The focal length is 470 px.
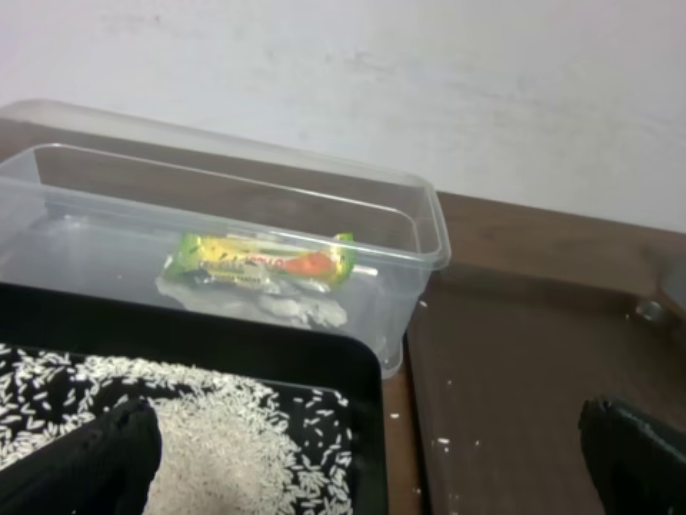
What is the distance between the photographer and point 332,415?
0.958 feet

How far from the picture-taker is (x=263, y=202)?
398mm

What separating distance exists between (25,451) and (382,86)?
485mm

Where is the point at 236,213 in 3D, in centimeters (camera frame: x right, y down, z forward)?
(-9.1, -3.7, 40.4)

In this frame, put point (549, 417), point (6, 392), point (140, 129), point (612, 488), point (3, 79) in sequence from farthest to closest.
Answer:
point (3, 79) > point (140, 129) > point (549, 417) > point (6, 392) > point (612, 488)

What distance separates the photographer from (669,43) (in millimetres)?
542

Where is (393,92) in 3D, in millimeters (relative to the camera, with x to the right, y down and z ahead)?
(62, -200, 560)

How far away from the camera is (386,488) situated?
0.217 meters

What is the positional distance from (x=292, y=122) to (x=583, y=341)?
0.407m

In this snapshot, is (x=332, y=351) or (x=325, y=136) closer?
(x=332, y=351)

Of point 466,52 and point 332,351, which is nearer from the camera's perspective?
point 332,351

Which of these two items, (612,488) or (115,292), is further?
(115,292)

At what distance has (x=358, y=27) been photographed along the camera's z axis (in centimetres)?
52.2

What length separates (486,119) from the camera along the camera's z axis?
0.583m

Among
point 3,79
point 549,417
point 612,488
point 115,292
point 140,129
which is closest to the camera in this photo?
point 612,488

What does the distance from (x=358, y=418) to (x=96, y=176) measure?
0.939 ft

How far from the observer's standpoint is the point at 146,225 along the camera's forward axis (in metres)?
0.271

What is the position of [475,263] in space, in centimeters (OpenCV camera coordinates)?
(14.1, 0.7, 48.9)

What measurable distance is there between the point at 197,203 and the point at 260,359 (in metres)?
0.165

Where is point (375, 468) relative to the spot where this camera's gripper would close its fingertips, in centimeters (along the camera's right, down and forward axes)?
(1.3, 7.7, 14.8)

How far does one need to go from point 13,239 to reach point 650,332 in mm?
531

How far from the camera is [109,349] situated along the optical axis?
0.298m

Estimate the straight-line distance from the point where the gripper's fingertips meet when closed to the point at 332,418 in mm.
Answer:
206

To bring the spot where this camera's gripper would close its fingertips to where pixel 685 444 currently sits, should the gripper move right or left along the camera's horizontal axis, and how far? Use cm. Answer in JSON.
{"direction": "right", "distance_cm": 4.8}

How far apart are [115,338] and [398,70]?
0.425m

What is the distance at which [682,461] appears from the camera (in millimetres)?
65

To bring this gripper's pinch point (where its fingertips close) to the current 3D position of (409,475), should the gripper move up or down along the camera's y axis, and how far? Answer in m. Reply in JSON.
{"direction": "down", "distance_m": 0.094}
